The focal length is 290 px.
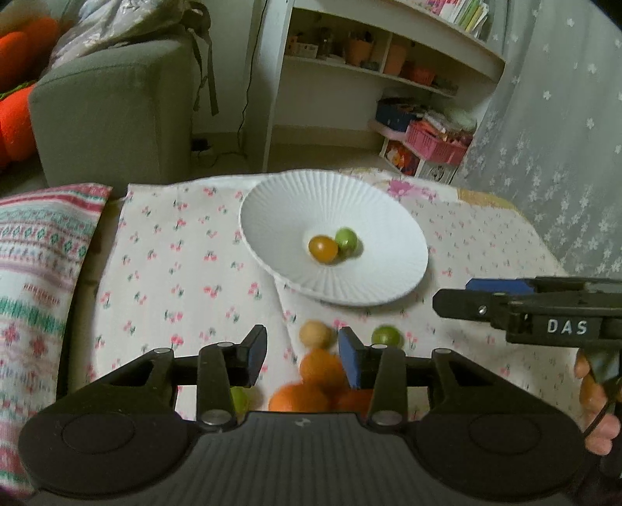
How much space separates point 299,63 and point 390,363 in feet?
4.19

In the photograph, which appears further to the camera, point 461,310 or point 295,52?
point 295,52

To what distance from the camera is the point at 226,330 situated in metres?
0.25

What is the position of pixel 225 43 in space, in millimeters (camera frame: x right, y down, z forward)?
(-289, -835, 821)

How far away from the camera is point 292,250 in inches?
12.21

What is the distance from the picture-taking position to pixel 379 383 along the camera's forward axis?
7.6 centimetres

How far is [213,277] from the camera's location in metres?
0.28

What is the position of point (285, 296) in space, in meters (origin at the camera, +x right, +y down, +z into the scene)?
(-0.017, 0.029, 0.285)

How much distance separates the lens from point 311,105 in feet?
3.89

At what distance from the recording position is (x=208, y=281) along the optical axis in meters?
0.28

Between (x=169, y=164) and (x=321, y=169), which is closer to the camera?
(x=169, y=164)

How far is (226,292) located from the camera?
276 mm

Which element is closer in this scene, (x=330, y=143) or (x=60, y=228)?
(x=60, y=228)

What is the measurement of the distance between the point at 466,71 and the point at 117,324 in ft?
5.11

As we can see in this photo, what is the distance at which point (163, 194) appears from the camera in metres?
0.34

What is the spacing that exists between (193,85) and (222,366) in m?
0.76

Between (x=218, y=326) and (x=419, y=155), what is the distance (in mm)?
1211

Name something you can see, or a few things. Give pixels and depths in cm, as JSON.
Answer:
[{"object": "pale yellowish round fruit", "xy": [314, 334], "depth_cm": 24.0}, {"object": "green round fruit", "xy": [386, 336], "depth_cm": 25.0}]
